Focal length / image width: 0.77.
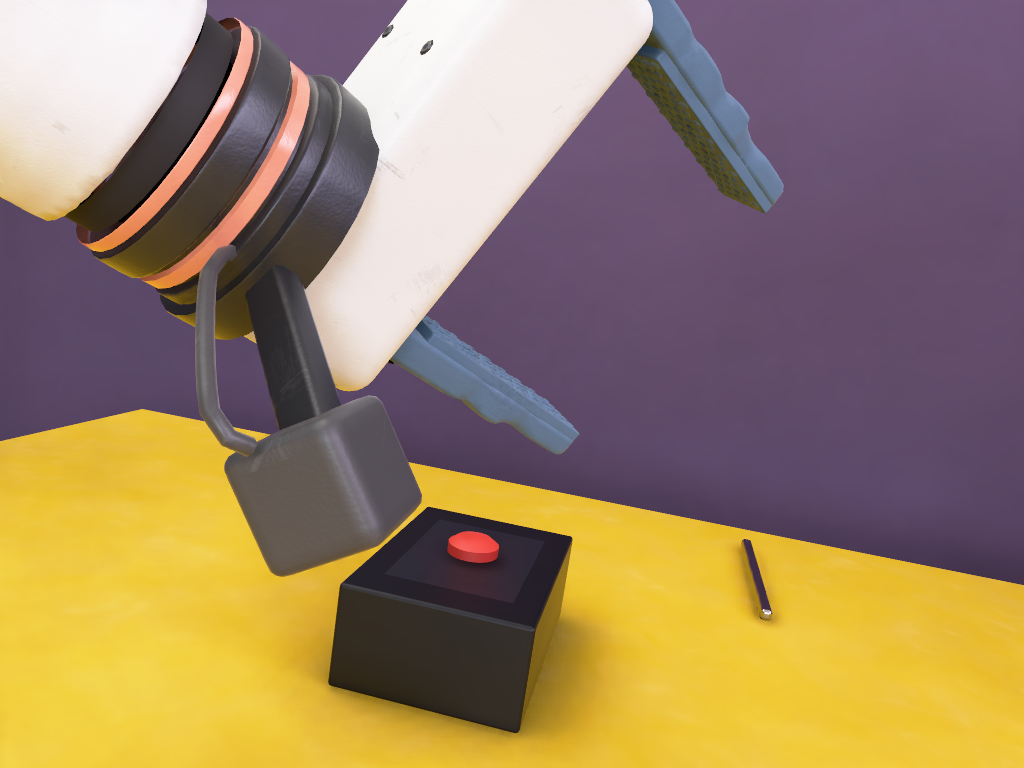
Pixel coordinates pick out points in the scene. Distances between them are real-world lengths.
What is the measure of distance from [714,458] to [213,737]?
783mm

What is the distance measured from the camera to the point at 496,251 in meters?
1.025

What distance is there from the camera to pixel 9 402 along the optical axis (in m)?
1.200

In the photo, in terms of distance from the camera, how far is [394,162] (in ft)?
0.610

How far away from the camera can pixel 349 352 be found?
0.205 metres

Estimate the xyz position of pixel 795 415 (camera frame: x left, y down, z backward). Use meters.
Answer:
(-0.348, 0.039, -0.975)

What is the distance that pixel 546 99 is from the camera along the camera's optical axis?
0.196 m

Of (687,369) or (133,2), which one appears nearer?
(133,2)

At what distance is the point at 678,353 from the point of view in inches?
39.13

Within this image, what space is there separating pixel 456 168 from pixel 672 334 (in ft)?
2.713

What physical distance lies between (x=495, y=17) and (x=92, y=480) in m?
0.526

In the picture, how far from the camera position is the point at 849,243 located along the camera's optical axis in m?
0.939

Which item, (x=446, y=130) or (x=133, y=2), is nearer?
(x=133, y=2)

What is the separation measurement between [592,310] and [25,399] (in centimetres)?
86.2

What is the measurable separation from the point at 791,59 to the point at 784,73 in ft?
0.056

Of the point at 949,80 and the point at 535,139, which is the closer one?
the point at 535,139

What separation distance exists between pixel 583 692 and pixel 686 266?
685 millimetres

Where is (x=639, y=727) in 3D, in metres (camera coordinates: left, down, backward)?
(-0.059, 0.158, -0.366)

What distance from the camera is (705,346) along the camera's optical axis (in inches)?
38.84

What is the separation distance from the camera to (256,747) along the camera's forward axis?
0.311m

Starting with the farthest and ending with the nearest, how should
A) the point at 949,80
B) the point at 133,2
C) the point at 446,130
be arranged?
the point at 949,80
the point at 446,130
the point at 133,2

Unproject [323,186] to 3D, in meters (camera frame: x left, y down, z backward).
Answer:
(0.040, -0.042, -0.171)

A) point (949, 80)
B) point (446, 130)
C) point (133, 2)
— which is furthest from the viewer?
point (949, 80)
